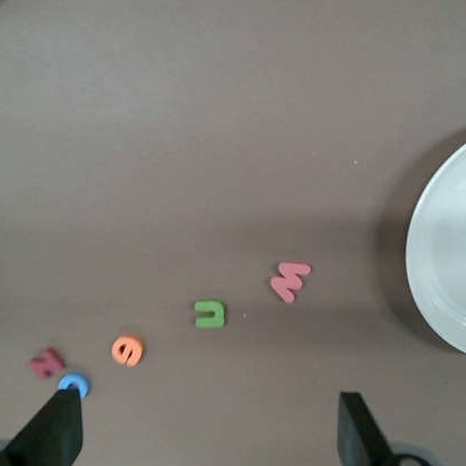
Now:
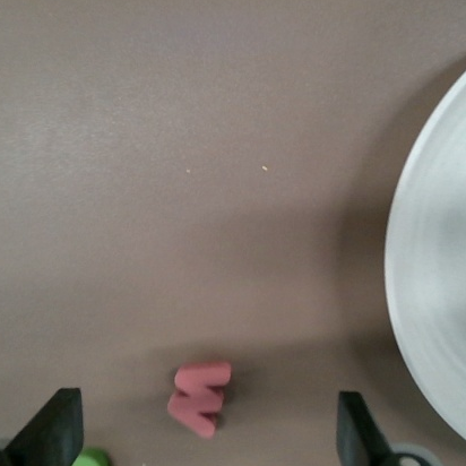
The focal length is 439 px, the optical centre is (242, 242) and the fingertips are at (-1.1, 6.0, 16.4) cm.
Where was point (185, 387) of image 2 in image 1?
[284, 272]
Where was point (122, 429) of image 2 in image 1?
[238, 291]
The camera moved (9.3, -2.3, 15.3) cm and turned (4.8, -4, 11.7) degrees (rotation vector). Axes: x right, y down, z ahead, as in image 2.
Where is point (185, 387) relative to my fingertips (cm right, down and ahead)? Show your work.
In image 1: (284, 272)
Lens distortion: small
Corrected for the turn = (284, 272) rotated by (-4.8, 4, -11.7) degrees = (325, 297)
Shift in x = 325 - 185 = 140 px
Pixels from centre = 325 - 242 = 83 px
Depth = (focal length * move right - pixels from centre * move ahead) / shift = (439 * 9.3 - 83 * 15.3) / 140 = (4082.7 - 1269.9) / 140 = 2812.8 / 140 = 20.1 cm
Right of the camera = (x - centre x) * depth / focal length = (185 - 242) * 20.1 / 439 = -2.6 cm
Down from the camera = (y - centre y) * depth / focal length = (387 - 242) * 20.1 / 439 = 6.6 cm
Offset = (right, down, depth) - fingertips = (-2.6, 6.6, 20.1) - (-1.1, 6.0, 16.4) = (-1.5, 0.6, 3.7) cm
If I closed now, would that point be between the fingertips? no
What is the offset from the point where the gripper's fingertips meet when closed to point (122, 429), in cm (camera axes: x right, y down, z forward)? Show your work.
In image 1: (238, 291)
Lens distortion: small
Corrected for the turn = (238, 291) rotated by (-4.8, 4, -11.7) degrees = (283, 325)
Shift in x = 283 - 122 = 161 px
Pixels from centre = 283 - 242 = 41 px
Depth = (focal length * move right - pixels from centre * move ahead) / shift = (439 * 9.3 - 41 * 15.3) / 161 = (4082.7 - 627.3) / 161 = 3455.4 / 161 = 21.5 cm
Right of the camera = (x - centre x) * depth / focal length = (122 - 242) * 21.5 / 439 = -5.9 cm
Down from the camera = (y - centre y) * depth / focal length = (429 - 242) * 21.5 / 439 = 9.2 cm
Offset = (right, down, depth) - fingertips = (-5.9, 9.2, 21.5) - (-1.1, 6.0, 16.4) = (-4.8, 3.2, 5.1) cm
If I closed now, would that point be between the fingertips? no
